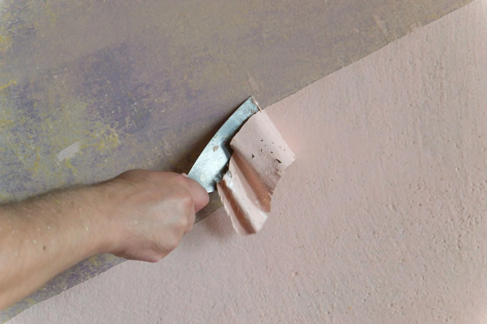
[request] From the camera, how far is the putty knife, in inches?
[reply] About 17.9 inches
